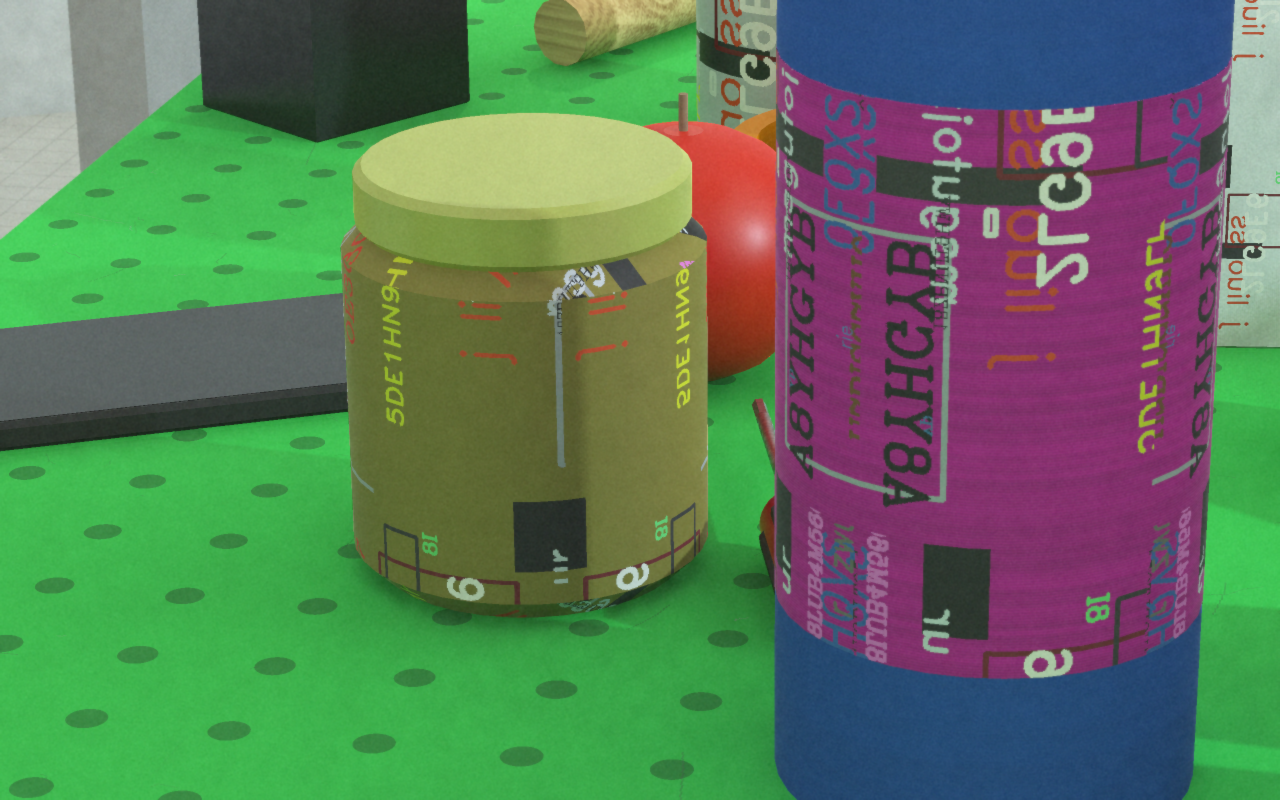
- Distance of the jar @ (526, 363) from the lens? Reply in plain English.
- About 74.7 cm from the camera.
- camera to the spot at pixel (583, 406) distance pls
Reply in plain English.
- About 75.4 cm.
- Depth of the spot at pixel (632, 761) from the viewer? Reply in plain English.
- I'd estimate 70.9 cm.
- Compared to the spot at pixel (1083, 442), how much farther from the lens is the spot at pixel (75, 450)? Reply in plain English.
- 23.9 cm more distance.
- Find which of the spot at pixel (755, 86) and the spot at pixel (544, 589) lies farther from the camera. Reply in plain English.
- The spot at pixel (755, 86), I'd say.
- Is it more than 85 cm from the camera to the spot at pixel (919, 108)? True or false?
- False
